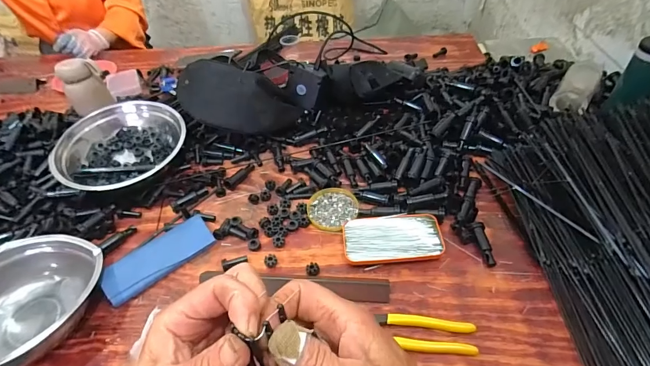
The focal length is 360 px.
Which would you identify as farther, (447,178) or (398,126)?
(398,126)

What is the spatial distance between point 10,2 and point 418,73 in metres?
1.379

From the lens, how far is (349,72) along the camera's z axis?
71.7 cm

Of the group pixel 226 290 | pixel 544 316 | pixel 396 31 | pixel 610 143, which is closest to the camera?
pixel 226 290

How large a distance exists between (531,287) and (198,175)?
571mm

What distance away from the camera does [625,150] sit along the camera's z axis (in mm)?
539

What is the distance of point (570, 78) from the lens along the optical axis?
2.474 feet

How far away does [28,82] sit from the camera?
1.038 metres

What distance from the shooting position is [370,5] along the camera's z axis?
1787 millimetres

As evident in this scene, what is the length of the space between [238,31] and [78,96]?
1258 mm

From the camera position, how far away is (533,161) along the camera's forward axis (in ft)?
1.926

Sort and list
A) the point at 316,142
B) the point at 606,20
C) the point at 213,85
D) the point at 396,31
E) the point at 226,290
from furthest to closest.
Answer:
the point at 396,31 > the point at 606,20 > the point at 316,142 > the point at 213,85 > the point at 226,290

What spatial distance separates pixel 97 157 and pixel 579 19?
3.774 ft

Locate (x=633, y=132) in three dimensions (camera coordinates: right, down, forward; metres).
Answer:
(0.475, -0.078, 0.557)

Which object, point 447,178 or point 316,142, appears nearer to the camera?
point 447,178

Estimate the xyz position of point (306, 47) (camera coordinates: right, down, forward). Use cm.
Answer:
(-5.1, -37.6, 100.2)

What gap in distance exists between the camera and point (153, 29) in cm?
191.2

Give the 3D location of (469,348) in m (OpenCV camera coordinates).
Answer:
(0.172, 0.196, 0.429)

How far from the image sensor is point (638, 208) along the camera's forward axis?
487mm

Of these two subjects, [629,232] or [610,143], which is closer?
[629,232]

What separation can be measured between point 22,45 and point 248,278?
2193 millimetres

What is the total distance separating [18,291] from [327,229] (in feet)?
1.495

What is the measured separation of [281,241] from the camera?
56.2 centimetres
